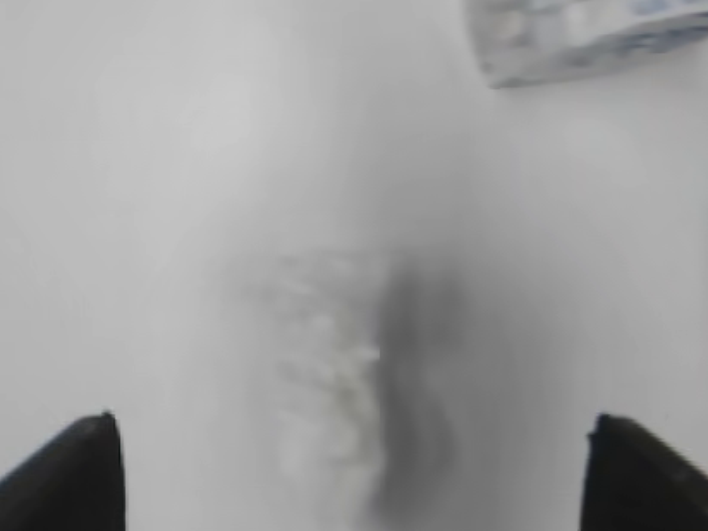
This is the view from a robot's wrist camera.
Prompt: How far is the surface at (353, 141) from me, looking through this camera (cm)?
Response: Seen from the camera, the surface at (353, 141) lies at a depth of 31.4 centimetres.

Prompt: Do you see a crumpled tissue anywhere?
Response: Yes

